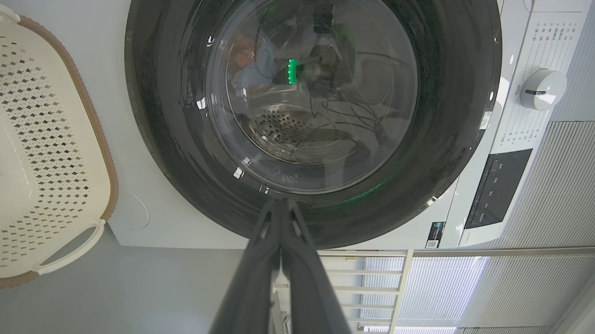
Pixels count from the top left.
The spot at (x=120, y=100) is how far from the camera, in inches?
13.8 inches.
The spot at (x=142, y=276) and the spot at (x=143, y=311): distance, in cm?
8.9 centimetres.
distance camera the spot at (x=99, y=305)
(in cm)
48.2 centimetres.
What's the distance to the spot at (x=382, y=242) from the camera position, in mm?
446 millimetres.
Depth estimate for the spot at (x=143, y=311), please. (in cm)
61.4 centimetres.
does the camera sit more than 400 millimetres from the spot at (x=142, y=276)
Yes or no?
Yes.
